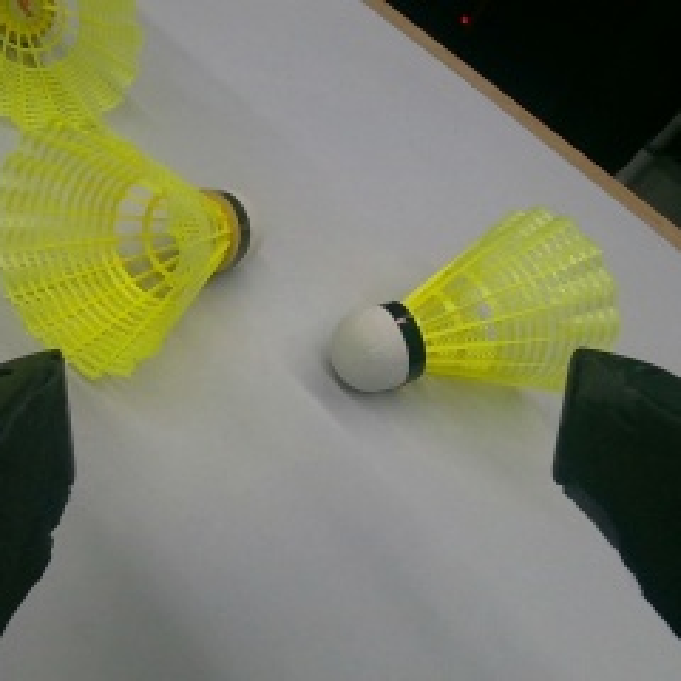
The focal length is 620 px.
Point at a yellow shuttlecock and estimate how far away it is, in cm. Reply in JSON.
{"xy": [492, 322], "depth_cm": 18.6}
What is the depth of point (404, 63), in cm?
40.9
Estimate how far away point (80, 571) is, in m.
0.135
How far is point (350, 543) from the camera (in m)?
0.163
